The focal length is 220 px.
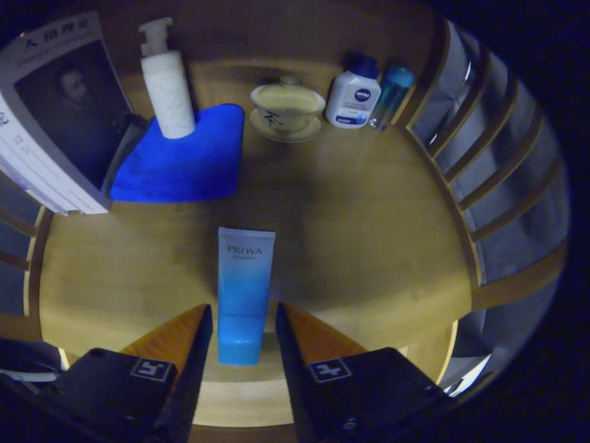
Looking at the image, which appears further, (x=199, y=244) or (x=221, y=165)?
(x=221, y=165)

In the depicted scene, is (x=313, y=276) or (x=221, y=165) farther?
(x=221, y=165)

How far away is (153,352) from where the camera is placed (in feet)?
0.21

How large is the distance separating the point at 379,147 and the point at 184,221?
272 millimetres

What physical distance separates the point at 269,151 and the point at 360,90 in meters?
0.15

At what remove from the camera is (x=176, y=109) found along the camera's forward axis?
0.596 ft

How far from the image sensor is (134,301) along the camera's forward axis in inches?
5.29

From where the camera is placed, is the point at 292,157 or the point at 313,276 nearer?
the point at 313,276

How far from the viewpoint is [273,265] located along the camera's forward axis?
17.6 centimetres

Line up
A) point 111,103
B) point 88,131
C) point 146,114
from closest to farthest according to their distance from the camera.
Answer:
1. point 88,131
2. point 111,103
3. point 146,114

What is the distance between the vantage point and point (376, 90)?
21.2 cm

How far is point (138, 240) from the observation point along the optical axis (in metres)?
0.16

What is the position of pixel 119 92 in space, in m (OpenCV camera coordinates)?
(-0.198, -0.185, 0.151)

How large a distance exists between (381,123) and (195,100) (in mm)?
272

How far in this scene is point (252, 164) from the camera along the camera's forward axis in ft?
0.73

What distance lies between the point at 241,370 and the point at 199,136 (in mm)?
265

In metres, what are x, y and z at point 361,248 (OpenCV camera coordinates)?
(0.064, 0.028, 0.199)

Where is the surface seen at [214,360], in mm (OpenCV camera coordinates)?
(-55, 126, 128)

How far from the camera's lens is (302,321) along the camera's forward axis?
4.58 inches

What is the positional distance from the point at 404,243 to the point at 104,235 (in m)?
0.31

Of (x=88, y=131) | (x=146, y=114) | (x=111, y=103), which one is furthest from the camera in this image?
(x=146, y=114)

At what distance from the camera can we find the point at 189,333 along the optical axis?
0.09 m

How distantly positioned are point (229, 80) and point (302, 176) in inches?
6.40
